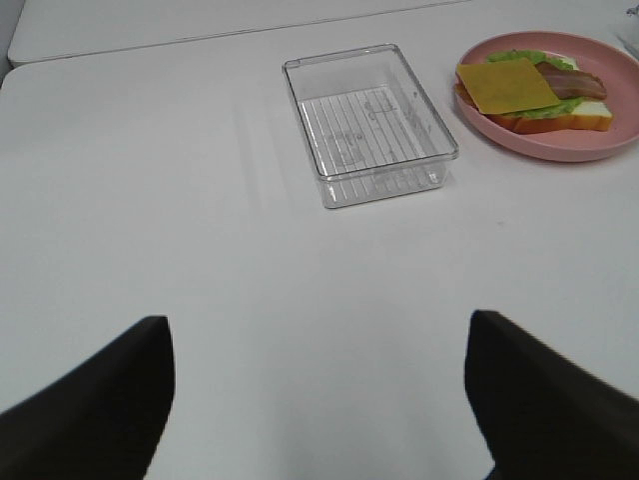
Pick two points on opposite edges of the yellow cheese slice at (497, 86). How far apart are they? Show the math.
Physical span ≈ 8.4 cm
Edges: (467, 90), (546, 82)
Apparent span = √((546 - 467)² + (90 - 82)²) = 79 px
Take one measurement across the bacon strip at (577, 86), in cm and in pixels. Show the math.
Physical span ≈ 6.7 cm
Edges: (544, 78), (606, 94)
Apparent span = √((606 - 544)² + (94 - 78)²) = 64 px
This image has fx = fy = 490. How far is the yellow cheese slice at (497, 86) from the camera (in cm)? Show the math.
Depth = focal length · physical span / apparent span = 490 · 8.4 / 79 = 52.1 cm
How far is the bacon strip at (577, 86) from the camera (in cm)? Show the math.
Depth = focal length · physical span / apparent span = 490 · 6.7 / 64 = 51.3 cm
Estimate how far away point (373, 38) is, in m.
0.665
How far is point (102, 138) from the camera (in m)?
0.547
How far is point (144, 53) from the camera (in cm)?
65.6
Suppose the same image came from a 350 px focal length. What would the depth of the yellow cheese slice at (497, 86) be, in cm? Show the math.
Depth = focal length · physical span / apparent span = 350 · 8.4 / 79 = 37.2 cm
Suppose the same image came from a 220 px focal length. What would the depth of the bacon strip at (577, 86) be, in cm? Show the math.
Depth = focal length · physical span / apparent span = 220 · 6.7 / 64 = 23.0 cm
